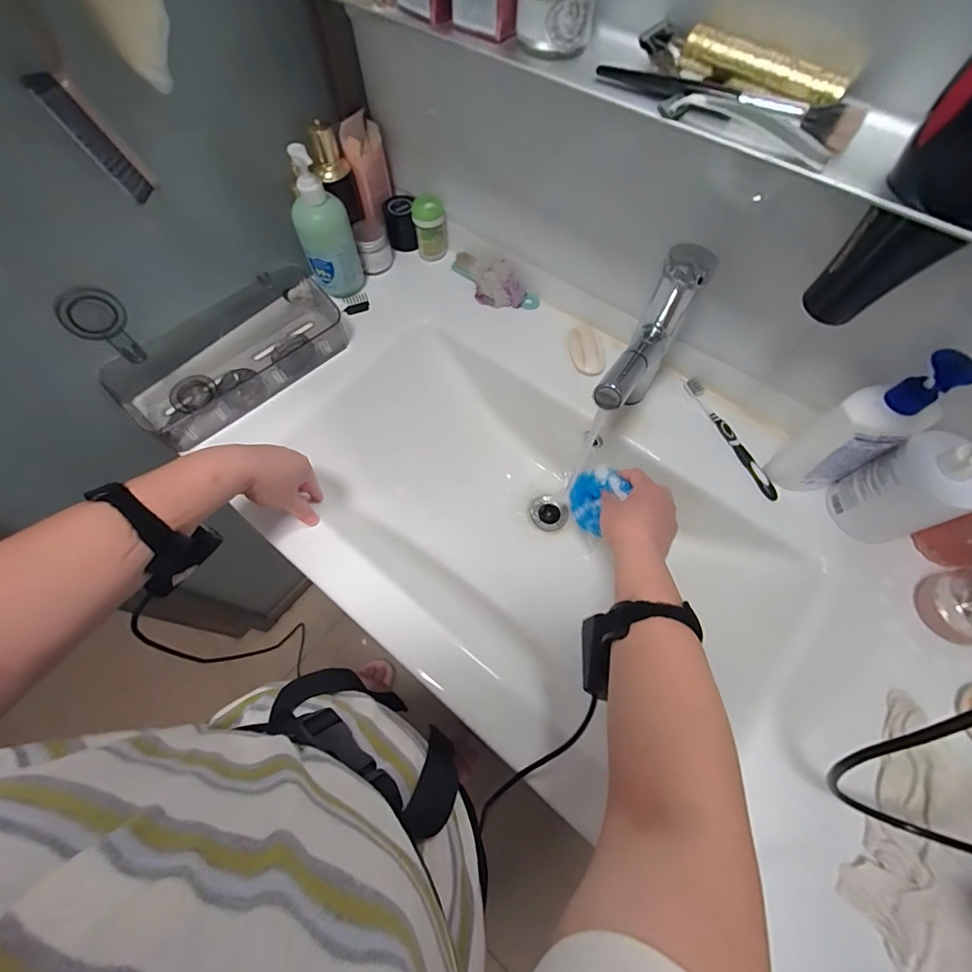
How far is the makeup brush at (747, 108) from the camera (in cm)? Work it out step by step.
Edges: (596, 78), (864, 120)
Physical size across the view ≈ 19.4 cm
Size in pixels = √((864 − 596)² + (120 − 78)²) = 271 px
Focal length ≈ 430 px
Depth = focal length × physical size ÷ size in pixels = 430 × 19.4 ÷ 271 = 30.8 cm
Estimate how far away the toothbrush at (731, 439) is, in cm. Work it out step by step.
Edges: (687, 379), (776, 500)
Physical size across the view ≈ 19.1 cm
Size in pixels = √((776 − 687)² + (500 − 379)²) = 150 px
Depth = focal length × physical size ÷ size in pixels = 430 × 19.1 ÷ 150 = 54.8 cm
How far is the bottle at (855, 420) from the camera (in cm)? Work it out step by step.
Edges: (768, 477), (971, 358)
Physical size across the view ≈ 23.9 cm
Size in pixels = √((971 − 768)² + (477 − 358)²) = 235 px
Depth = focal length × physical size ÷ size in pixels = 430 × 23.9 ÷ 235 = 43.7 cm
